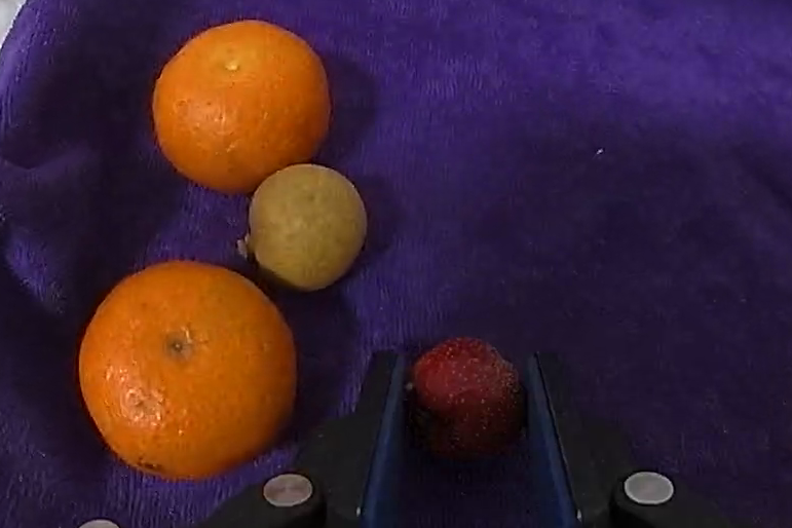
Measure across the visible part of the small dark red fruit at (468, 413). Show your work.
True size ≈ 2.3 cm
Edges: (468, 338), (468, 457)
Size in the image = 457 − 338 = 119 px
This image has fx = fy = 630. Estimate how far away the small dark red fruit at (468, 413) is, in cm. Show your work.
Distance from the camera = focal length × true size / size in the image = 630 × 2.3 / 119 = 12.2 cm
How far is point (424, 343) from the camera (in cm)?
13.3
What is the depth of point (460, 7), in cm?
18.1
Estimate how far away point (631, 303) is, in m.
0.147
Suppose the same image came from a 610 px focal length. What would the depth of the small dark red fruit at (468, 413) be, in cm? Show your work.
Distance from the camera = focal length × true size / size in the image = 610 × 2.3 / 119 = 11.8 cm
